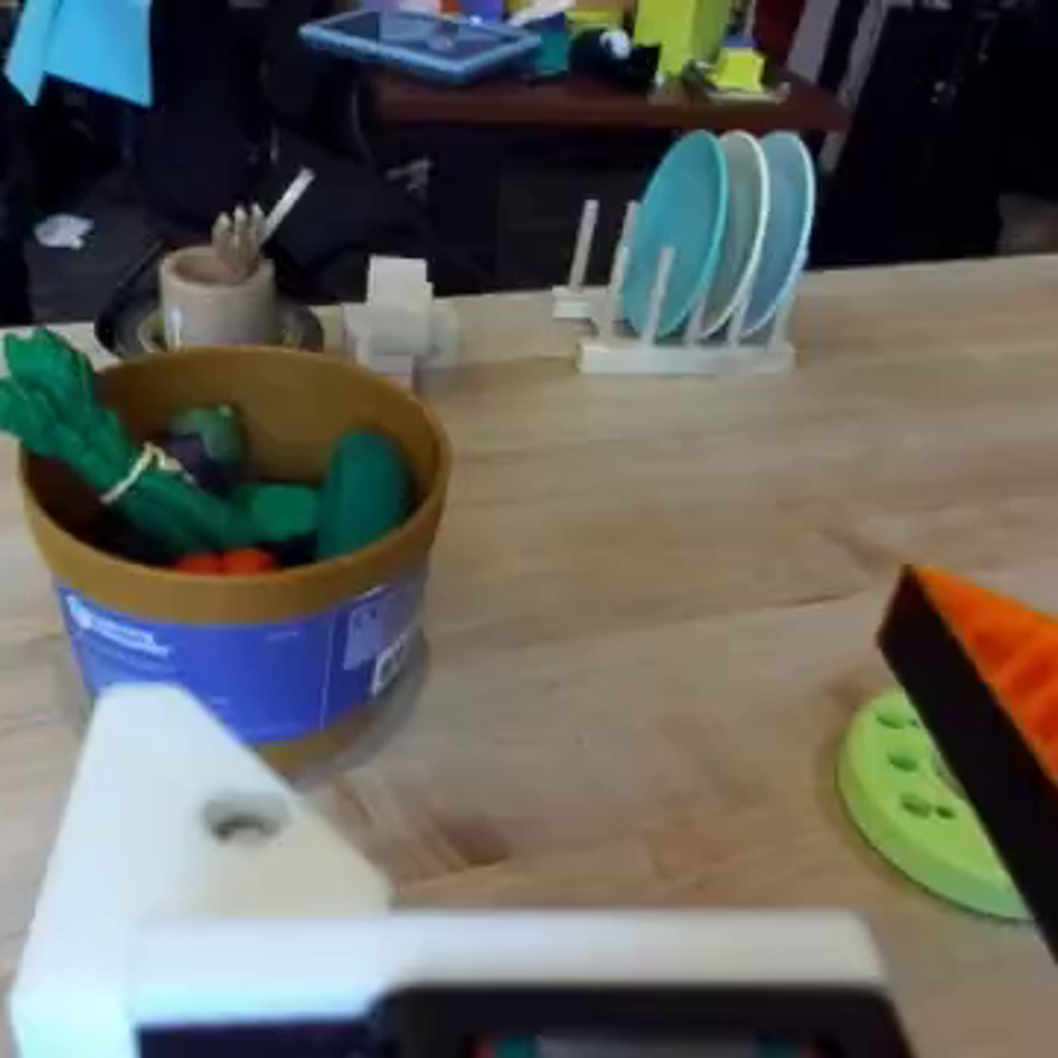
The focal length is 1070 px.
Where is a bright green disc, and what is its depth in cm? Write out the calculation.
Position in the image: (912, 812)
Opposite edges: (856, 719), (966, 906)
Apparent size = sqrt((966 - 856)^2 + (906 - 719)^2) = 217 px
True size ≈ 6.7 cm
Distance = focal length * true size / apparent size = 1070 * 6.7 / 217 = 33.0 cm
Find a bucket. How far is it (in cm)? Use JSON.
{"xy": [286, 645], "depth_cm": 31.1}
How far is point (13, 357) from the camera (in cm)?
33.2
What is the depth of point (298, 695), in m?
0.328
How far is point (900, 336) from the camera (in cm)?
67.2
